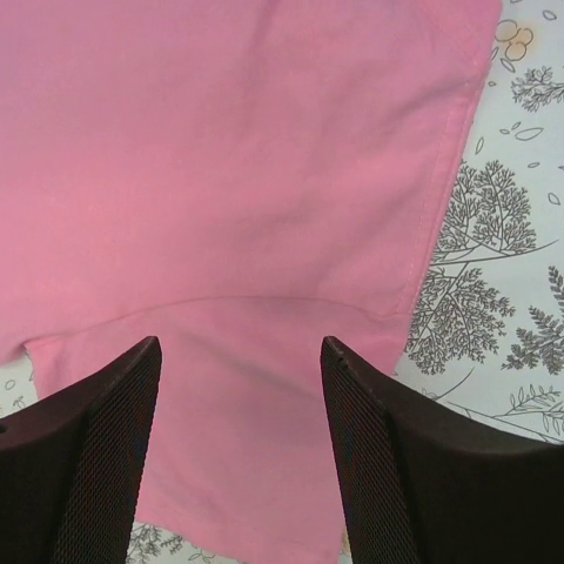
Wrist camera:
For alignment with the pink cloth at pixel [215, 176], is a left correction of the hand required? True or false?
true
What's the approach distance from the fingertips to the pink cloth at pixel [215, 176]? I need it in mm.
About 109 millimeters, forward only.
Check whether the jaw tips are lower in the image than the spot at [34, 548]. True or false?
False.
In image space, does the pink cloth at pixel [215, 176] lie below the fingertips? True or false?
False.
